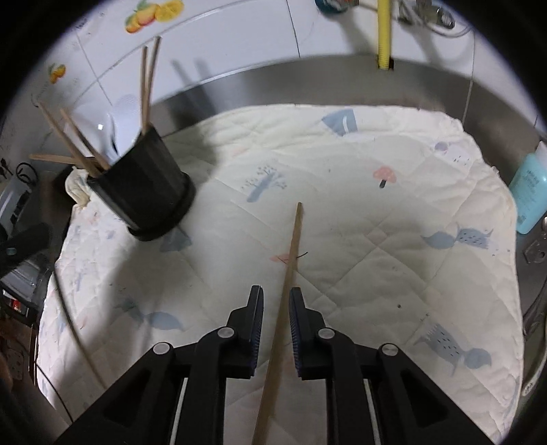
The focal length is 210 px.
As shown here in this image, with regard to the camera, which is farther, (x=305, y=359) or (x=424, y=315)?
(x=424, y=315)

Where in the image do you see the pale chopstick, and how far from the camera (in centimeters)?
(291, 264), 17.7 centimeters

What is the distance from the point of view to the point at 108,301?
0.642 feet

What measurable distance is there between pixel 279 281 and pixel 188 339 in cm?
9.6

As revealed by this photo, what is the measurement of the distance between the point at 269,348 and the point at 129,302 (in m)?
0.169

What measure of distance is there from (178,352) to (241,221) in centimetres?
15.9

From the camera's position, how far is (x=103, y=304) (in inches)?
7.67

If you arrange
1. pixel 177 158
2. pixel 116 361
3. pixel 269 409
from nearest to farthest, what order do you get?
pixel 269 409, pixel 116 361, pixel 177 158

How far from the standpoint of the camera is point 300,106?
0.253 m

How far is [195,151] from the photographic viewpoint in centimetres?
30.5

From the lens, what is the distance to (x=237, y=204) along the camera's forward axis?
0.229 metres

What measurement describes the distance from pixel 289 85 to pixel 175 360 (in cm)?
31.4

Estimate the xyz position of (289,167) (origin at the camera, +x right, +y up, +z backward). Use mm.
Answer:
(18, 83, -241)

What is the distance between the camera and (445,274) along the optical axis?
5.28 inches

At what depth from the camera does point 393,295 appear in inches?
5.53

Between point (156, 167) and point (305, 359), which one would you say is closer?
point (305, 359)

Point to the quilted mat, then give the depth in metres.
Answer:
(393, 240), 0.165 metres

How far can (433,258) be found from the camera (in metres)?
0.145

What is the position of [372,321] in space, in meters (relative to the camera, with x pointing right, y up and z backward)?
(0.073, -0.063, -0.135)
